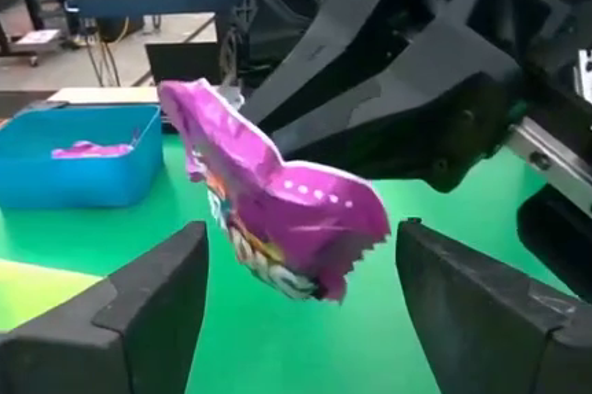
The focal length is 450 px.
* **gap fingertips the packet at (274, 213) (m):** 0.02
